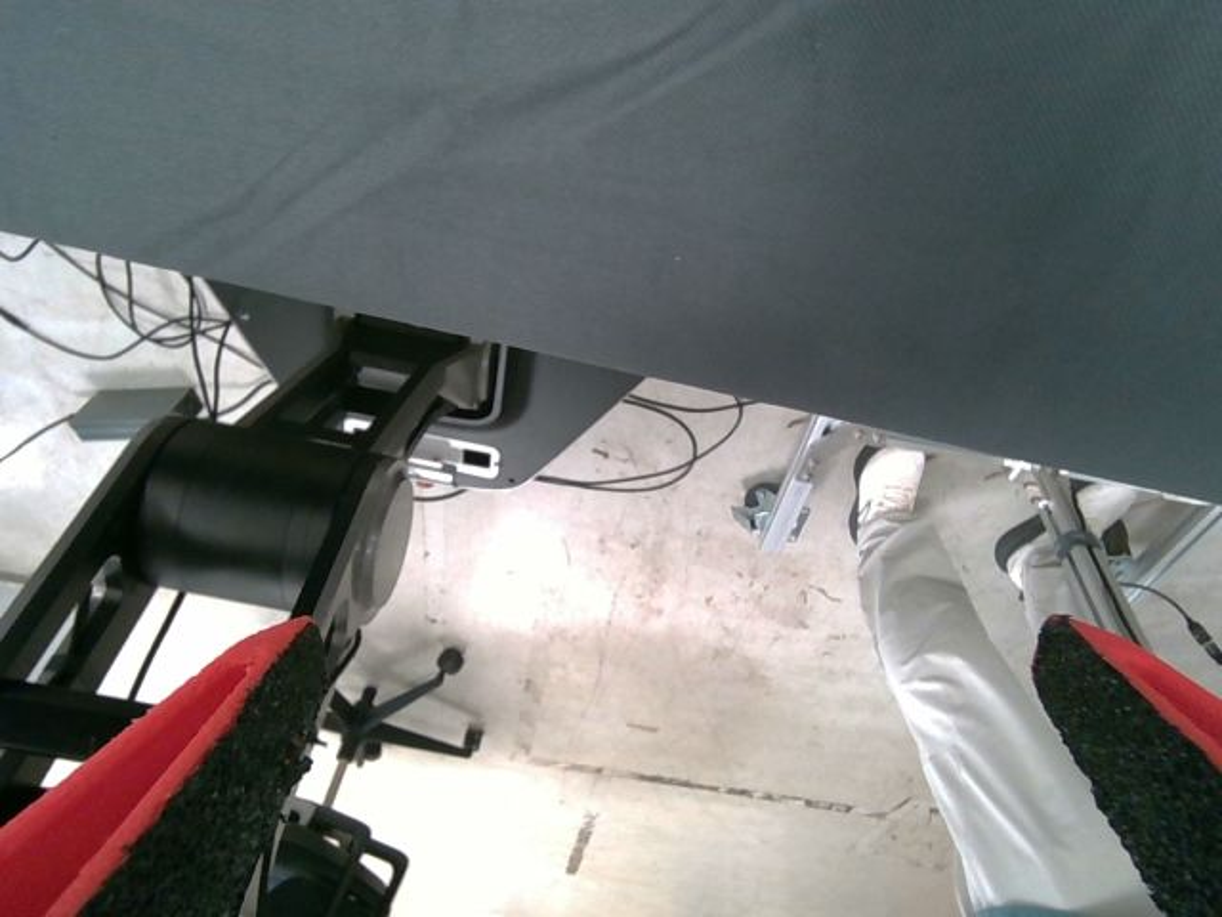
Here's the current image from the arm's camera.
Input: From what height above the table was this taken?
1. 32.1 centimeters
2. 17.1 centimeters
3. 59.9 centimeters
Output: 2
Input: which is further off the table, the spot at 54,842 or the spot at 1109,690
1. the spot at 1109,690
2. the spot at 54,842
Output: 2
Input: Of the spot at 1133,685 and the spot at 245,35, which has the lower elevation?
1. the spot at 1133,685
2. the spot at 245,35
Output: 2
